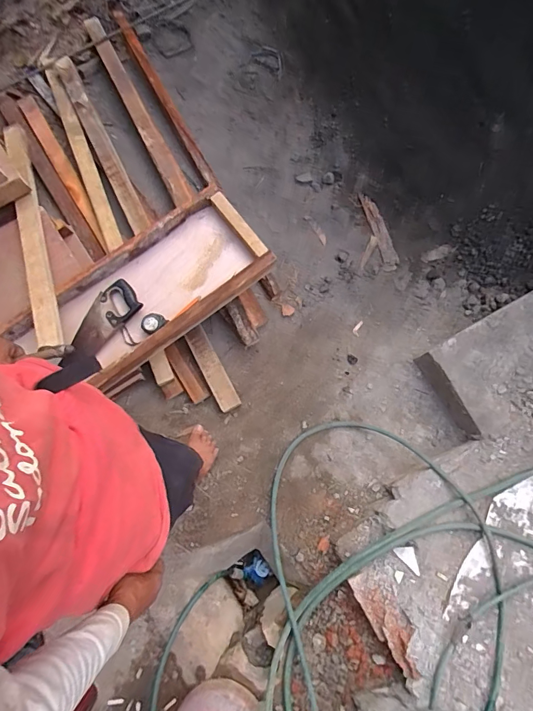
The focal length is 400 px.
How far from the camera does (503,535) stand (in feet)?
3.615

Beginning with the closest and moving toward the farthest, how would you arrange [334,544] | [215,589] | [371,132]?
[334,544]
[215,589]
[371,132]

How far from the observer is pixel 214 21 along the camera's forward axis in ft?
5.393

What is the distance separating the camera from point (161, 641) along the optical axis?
3.912ft

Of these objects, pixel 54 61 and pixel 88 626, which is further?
pixel 54 61

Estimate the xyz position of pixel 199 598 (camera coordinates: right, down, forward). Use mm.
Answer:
(-206, 751, 1244)

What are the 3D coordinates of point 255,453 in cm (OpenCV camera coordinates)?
(-3.6, 31.7, 129.7)

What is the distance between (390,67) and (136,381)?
144.4 centimetres

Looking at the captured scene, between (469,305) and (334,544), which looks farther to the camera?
(469,305)

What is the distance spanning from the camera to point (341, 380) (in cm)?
134.9

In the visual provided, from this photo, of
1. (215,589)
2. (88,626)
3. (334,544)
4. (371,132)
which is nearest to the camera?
(88,626)

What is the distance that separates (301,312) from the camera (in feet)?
4.593

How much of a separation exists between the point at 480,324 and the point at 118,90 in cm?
150.7

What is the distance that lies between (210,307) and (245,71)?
3.488 ft

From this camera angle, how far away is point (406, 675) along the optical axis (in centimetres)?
103.2

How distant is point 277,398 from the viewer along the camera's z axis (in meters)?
1.340

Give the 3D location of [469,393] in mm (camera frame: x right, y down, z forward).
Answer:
(602, 112, 1194)

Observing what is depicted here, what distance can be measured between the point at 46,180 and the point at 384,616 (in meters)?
1.770

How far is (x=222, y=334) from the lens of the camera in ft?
4.487

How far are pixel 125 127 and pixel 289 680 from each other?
190.7 cm

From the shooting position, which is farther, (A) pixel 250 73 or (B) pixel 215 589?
(A) pixel 250 73

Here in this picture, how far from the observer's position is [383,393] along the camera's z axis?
1333 mm

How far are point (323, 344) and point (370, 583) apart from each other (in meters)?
0.727
